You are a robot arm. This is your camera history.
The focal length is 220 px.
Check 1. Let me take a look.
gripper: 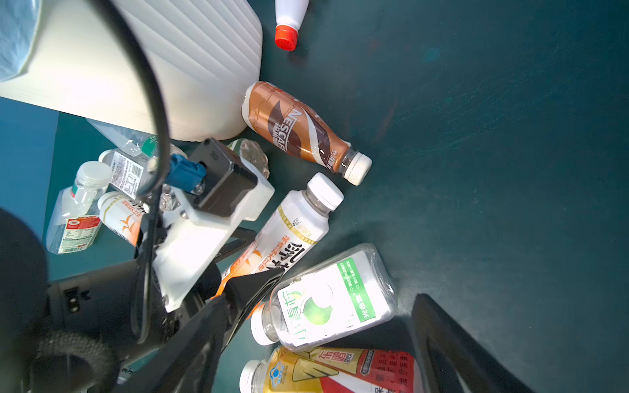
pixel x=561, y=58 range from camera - 20.1 cm
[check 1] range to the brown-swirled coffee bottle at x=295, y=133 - 24.0 cm
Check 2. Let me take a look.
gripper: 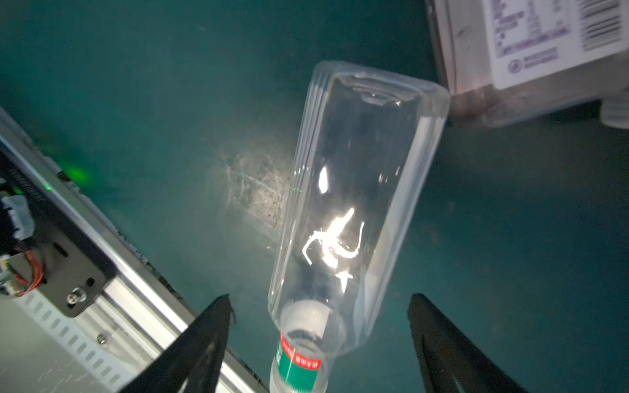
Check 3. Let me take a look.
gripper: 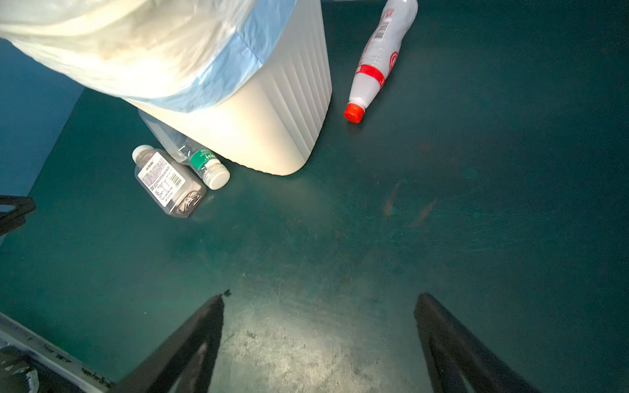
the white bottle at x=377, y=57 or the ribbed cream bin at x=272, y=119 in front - the ribbed cream bin
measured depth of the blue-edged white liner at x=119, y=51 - 11.2 cm
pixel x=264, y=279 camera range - 33.2 cm
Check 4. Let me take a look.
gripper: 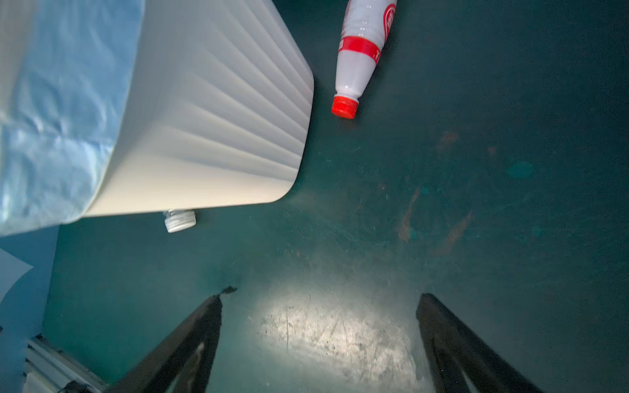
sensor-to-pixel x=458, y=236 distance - 22.4 cm
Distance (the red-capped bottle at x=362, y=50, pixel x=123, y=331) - 58.9 cm
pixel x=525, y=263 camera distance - 20.3 cm
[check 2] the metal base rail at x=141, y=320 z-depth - 20.2 cm
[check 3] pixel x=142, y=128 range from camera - 48.1 cm
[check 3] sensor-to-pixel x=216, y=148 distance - 28.8 cm
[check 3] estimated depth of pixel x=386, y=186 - 33.2 cm
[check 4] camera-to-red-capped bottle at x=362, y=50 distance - 23.9 cm
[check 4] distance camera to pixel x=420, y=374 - 22.5 cm
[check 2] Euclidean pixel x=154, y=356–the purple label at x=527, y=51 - 34.1 cm
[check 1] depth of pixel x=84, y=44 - 15.5 cm
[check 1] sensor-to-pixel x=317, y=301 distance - 22.2 cm
